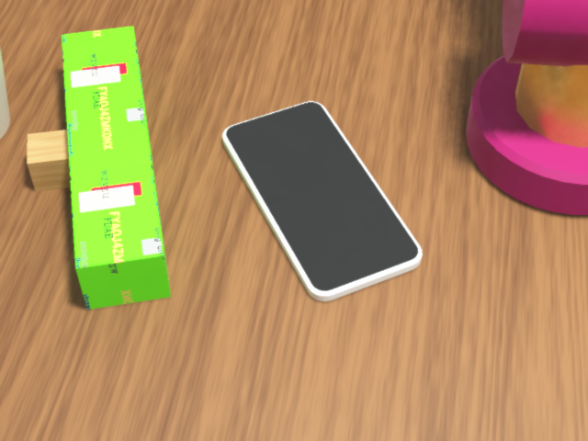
Please report the distance between the lens and point (547,46).
Answer:
Close to 52.1 cm.
Estimate the camera's range to the phone @ (321,201).
Answer:
Approximately 59.5 cm.
Work out how far point (88,238) is from the camera's viewpoint.
Answer:
Somewhere near 53.6 cm.
Measure the cube @ (49,160) to the phone @ (321,201), straight line.
Answer:
About 16.5 cm.
Judging from the image, how far is point (88,238) from the box @ (111,172)?
Answer:
Somewhere around 4.9 cm.
